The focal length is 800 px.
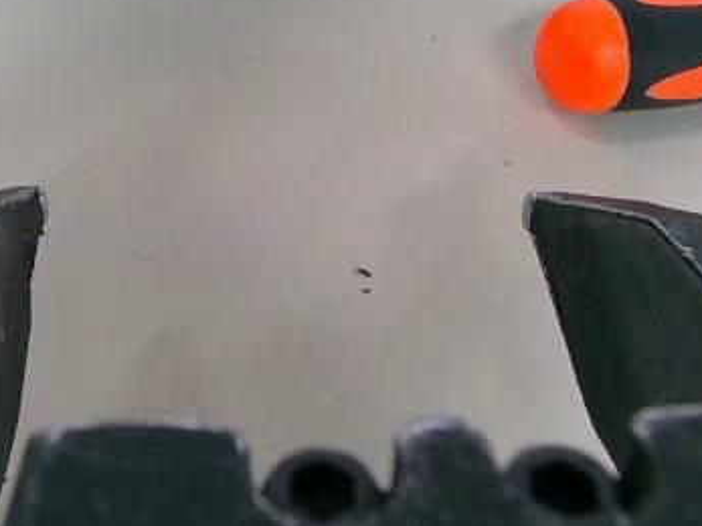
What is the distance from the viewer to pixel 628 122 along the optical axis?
0.523ft

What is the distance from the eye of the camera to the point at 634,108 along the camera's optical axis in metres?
0.160

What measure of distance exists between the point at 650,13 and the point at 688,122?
0.022 m

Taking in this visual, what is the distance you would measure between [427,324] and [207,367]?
36 mm

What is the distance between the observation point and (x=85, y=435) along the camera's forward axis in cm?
5.2

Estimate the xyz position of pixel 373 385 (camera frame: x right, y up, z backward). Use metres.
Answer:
(0.003, -0.018, -0.125)

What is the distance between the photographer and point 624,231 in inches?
3.41

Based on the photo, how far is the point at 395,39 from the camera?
6.73 inches

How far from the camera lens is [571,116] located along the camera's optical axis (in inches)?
6.31

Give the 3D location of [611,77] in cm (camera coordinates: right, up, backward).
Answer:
(4.8, 3.5, -15.5)

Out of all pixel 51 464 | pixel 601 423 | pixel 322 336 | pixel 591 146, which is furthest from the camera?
pixel 591 146

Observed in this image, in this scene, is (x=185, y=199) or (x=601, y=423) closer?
(x=601, y=423)

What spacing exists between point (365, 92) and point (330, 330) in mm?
56

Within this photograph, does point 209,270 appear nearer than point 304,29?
Yes

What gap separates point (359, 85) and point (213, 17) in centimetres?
3.8

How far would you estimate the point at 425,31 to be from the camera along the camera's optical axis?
0.566 ft

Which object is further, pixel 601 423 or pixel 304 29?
pixel 304 29

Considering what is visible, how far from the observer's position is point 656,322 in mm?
82

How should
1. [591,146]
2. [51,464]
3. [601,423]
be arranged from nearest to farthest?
[51,464]
[601,423]
[591,146]

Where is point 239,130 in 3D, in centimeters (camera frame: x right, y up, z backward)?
(-2.2, 2.6, -15.5)

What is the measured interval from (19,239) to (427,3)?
0.389ft

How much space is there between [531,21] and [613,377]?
106 mm

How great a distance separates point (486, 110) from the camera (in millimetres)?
160
